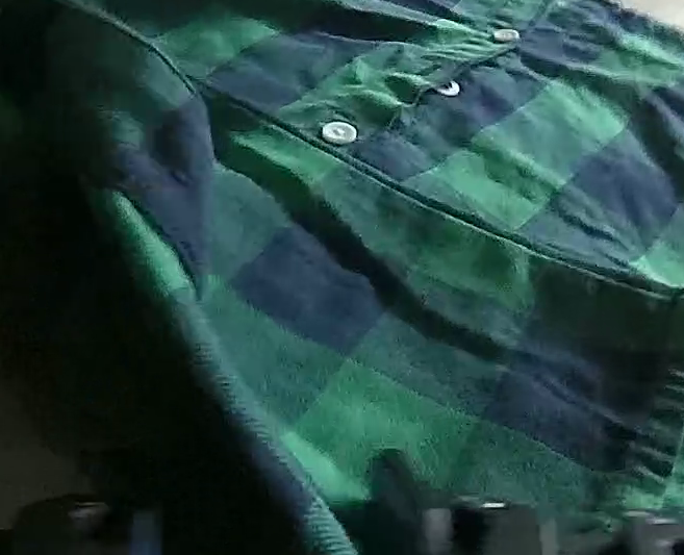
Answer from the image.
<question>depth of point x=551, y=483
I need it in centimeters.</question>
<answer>17.9 centimeters.</answer>
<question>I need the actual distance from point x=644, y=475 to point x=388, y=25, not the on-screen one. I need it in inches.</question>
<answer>10.3 inches.</answer>
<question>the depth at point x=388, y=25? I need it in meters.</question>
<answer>0.366 meters.</answer>
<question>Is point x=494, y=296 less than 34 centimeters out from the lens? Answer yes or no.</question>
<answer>Yes.</answer>
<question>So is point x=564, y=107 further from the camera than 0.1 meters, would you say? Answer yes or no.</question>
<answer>Yes.</answer>
